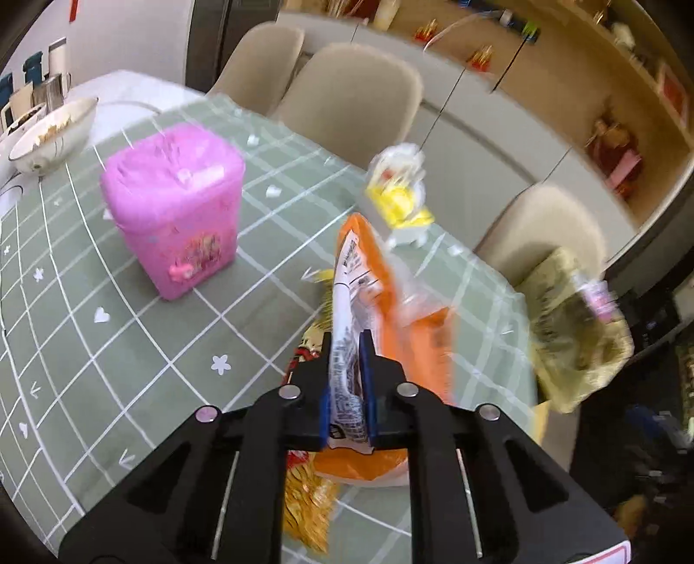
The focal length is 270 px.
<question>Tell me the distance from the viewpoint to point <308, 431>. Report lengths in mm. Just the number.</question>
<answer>64</answer>
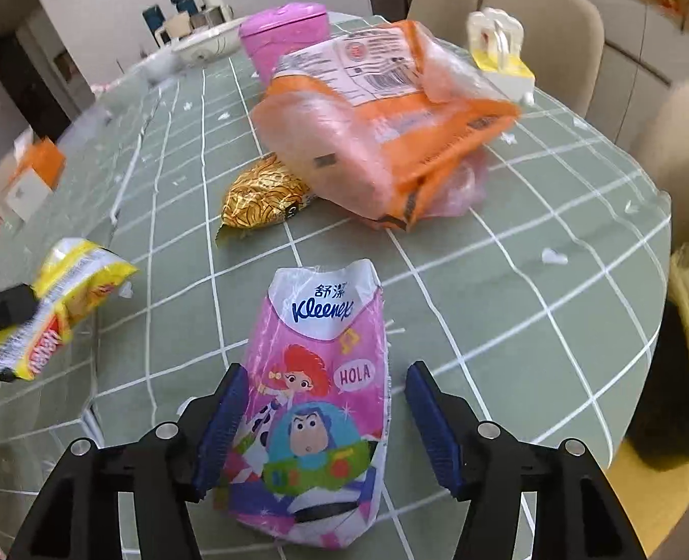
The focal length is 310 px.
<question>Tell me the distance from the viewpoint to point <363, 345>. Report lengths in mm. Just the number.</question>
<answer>116</answer>
